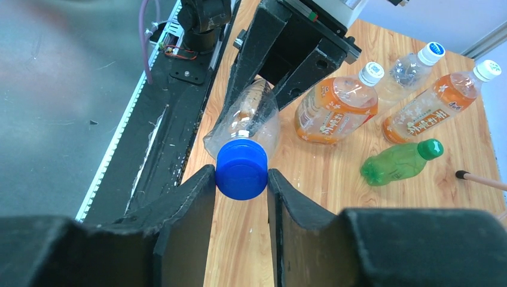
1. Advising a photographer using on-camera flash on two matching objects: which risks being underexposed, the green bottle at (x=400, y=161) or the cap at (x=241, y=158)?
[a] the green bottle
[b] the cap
[a] the green bottle
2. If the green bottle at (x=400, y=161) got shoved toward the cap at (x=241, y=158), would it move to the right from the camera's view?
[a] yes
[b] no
[b] no
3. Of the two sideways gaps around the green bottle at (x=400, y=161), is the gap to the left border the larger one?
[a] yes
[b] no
[a] yes
